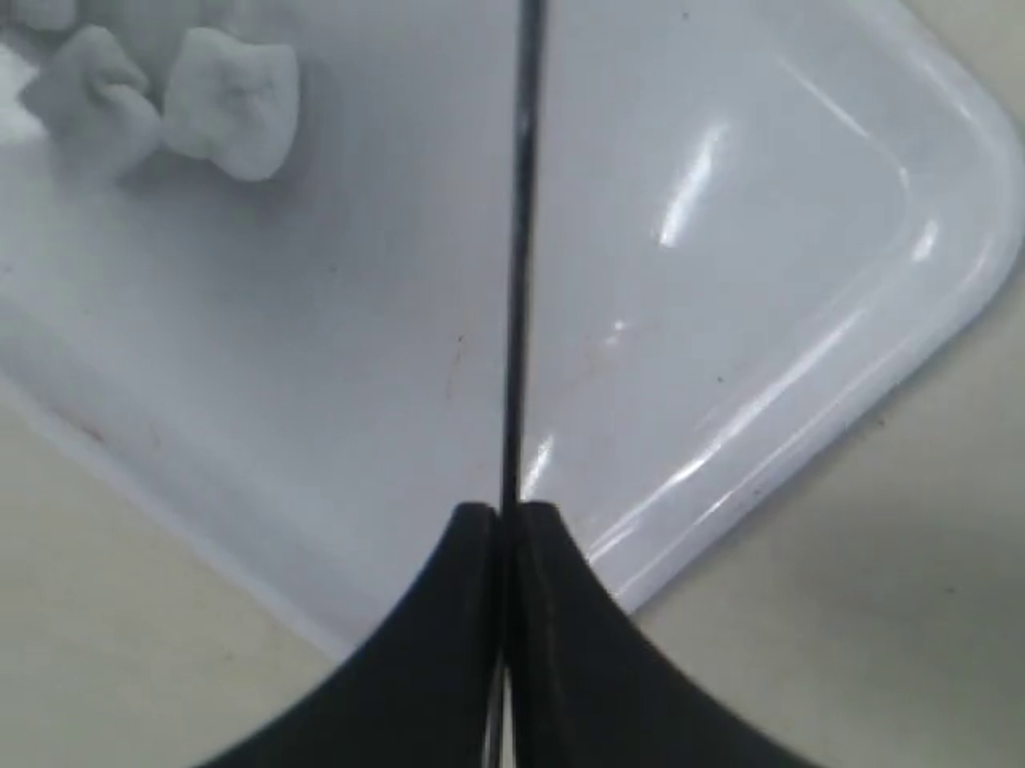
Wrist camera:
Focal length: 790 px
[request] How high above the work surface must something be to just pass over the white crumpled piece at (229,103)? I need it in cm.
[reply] 1.8 cm
